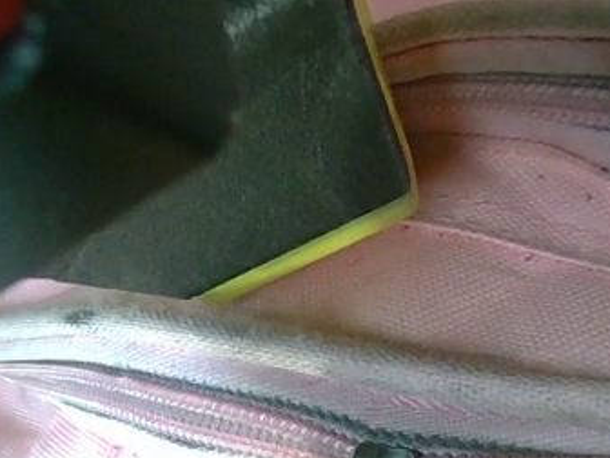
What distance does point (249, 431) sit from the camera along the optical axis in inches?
3.81

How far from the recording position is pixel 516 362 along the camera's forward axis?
0.280 feet

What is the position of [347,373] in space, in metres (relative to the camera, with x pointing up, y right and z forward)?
(-0.018, 0.005, 0.090)

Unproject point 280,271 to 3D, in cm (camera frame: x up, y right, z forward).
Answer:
(-0.6, -0.3, 9.4)

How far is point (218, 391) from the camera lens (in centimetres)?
9.7

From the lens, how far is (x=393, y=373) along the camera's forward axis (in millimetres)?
88

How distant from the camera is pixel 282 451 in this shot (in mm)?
96

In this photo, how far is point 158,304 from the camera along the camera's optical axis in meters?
0.097

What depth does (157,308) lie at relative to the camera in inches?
3.81

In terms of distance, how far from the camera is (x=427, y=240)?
3.81 inches

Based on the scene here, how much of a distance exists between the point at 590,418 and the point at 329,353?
0.033m

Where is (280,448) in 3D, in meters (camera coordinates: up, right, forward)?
(-0.029, -0.003, 0.095)

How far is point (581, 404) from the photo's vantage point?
8.2cm
